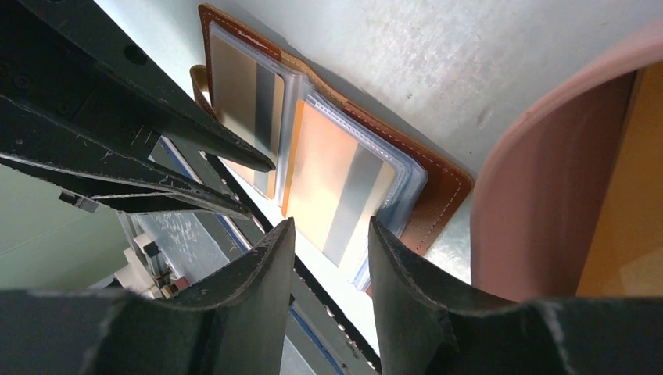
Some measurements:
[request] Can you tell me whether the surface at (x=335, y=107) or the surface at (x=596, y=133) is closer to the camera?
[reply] Going with the surface at (x=596, y=133).
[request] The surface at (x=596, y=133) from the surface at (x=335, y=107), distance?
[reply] Straight line: 87 millimetres.
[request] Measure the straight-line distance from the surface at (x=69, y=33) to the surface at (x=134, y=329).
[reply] The distance is about 146 millimetres.
